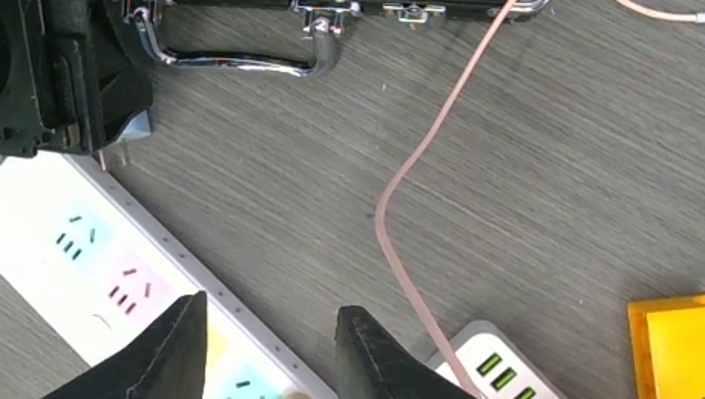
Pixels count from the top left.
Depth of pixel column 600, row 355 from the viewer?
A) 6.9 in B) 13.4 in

B) 13.4 in

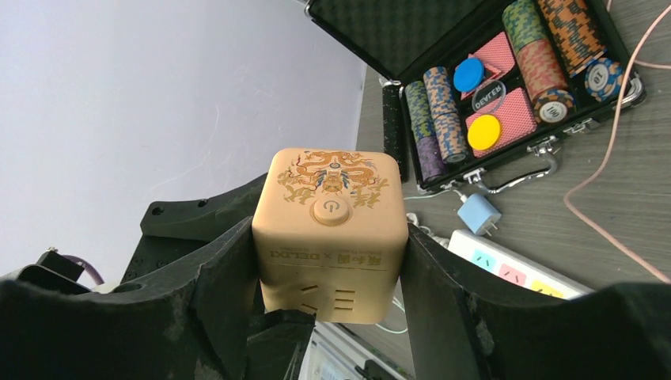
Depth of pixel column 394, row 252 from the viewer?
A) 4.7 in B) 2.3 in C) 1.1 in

A) 4.7 in

